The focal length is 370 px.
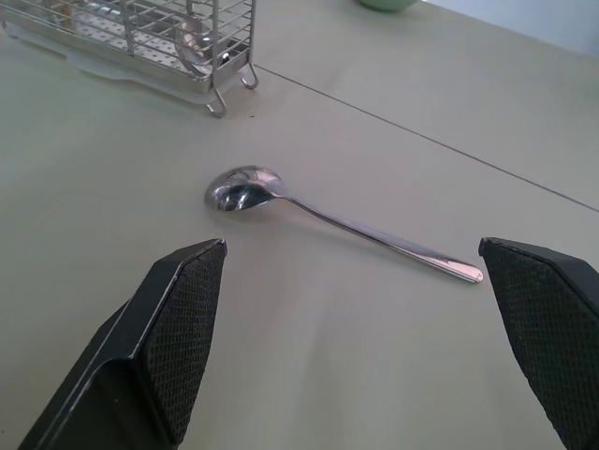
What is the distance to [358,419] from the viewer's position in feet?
0.49

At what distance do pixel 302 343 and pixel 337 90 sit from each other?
25.4 cm

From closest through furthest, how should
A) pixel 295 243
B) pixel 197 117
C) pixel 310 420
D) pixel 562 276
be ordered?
pixel 562 276, pixel 310 420, pixel 295 243, pixel 197 117

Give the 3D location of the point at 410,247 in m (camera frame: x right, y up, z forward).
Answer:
(0.068, -0.013, 0.219)

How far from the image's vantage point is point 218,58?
278 mm

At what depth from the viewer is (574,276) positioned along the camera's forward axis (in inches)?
2.75

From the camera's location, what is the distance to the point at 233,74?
11.74 inches

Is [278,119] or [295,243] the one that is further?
[278,119]

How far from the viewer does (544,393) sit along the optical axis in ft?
0.24

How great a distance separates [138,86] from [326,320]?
23.5 cm

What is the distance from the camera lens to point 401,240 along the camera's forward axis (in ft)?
0.72

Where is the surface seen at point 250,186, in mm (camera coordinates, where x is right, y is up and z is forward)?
(-27, 23, 220)

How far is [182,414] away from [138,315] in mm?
22

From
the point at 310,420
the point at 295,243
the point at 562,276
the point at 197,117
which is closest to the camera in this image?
the point at 562,276

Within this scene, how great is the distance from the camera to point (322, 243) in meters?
0.21

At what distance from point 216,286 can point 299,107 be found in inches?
9.67

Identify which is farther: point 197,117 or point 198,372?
point 197,117

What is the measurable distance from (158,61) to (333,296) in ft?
0.70

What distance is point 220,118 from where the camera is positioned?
0.28m

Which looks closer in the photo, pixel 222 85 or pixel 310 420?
pixel 310 420

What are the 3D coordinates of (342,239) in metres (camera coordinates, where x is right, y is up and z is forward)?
(0.027, -0.009, 0.213)

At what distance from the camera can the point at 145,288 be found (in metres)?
0.07

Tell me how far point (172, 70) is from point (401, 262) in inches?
8.31
